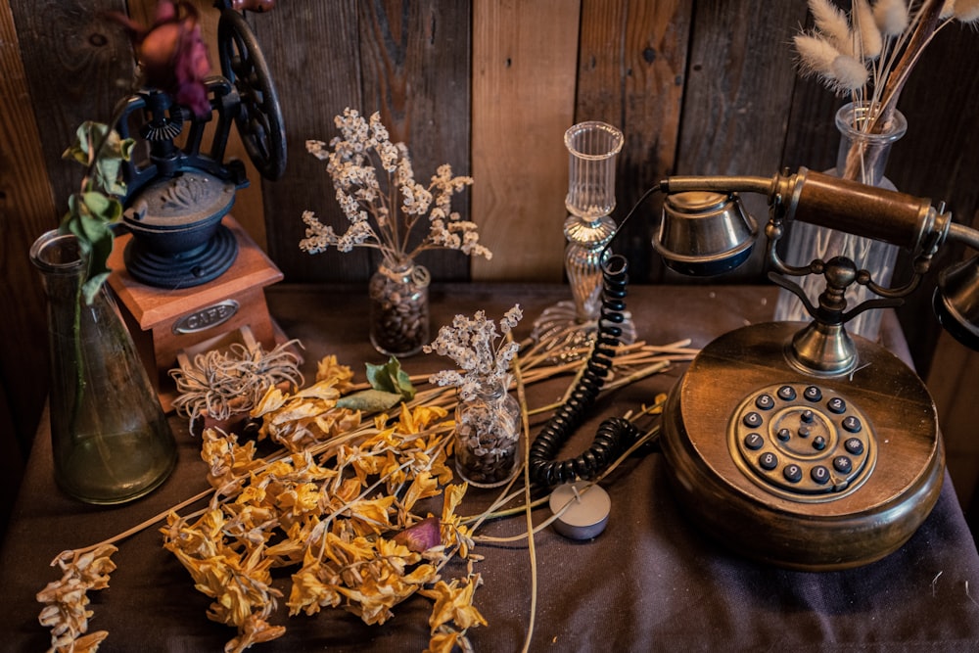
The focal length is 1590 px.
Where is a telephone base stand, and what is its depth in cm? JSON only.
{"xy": [802, 451], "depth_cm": 98.2}
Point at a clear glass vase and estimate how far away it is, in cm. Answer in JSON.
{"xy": [97, 390], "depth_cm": 99.6}
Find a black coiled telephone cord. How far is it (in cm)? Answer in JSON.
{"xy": [587, 394], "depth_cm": 110.1}
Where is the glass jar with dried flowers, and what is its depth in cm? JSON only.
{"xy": [390, 224], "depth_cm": 112.4}
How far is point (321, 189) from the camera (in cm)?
118.9
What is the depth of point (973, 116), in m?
1.151
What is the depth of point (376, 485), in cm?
100.8
